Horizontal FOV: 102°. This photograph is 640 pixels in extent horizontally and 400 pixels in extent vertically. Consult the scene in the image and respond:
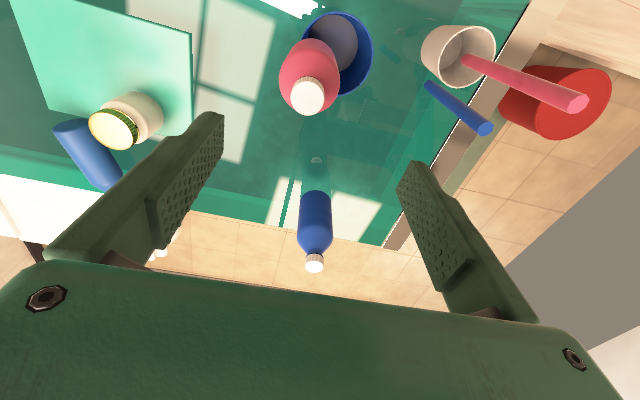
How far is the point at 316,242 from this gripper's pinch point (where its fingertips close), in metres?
0.332

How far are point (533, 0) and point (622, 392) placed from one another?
175.46 inches

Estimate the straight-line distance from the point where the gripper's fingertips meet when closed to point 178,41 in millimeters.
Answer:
387

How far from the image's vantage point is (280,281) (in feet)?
7.480

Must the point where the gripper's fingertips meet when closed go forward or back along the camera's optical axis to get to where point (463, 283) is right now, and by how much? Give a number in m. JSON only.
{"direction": "back", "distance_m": 0.050}

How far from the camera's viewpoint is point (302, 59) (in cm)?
23.0

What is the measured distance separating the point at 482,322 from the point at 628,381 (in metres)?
4.611

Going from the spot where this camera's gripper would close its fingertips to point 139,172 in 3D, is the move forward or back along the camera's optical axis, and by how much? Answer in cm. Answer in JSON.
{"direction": "back", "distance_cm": 6.4}

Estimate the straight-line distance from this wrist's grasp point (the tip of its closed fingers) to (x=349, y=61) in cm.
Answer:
32.5

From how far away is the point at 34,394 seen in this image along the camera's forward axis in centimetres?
3.0

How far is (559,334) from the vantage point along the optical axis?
5.7cm

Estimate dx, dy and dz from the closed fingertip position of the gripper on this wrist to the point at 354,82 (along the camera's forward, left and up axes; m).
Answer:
(0.201, -0.047, 0.131)

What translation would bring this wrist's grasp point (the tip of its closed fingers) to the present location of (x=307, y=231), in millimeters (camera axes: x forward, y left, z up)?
(325, 22, -81)

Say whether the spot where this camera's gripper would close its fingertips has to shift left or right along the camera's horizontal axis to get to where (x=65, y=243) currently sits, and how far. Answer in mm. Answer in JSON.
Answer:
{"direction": "left", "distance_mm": 55}

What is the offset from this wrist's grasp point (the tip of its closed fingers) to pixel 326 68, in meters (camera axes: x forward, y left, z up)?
(0.089, -0.007, 0.093)

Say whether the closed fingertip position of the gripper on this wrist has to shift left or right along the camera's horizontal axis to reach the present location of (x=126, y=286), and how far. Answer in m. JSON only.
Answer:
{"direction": "left", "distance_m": 0.030}

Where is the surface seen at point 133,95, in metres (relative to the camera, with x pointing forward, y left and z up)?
(0.414, 0.297, 0.166)

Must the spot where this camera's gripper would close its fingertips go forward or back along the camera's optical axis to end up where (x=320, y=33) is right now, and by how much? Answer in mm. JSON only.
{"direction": "forward", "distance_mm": 237}

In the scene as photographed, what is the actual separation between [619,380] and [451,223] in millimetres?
4616

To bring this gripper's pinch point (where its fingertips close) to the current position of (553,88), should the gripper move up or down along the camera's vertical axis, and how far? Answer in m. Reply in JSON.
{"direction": "up", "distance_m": 0.062}
